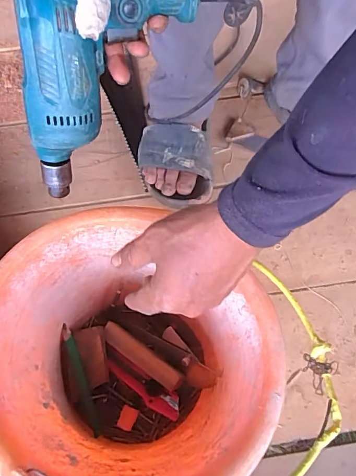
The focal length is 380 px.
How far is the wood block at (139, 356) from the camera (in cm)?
48.1
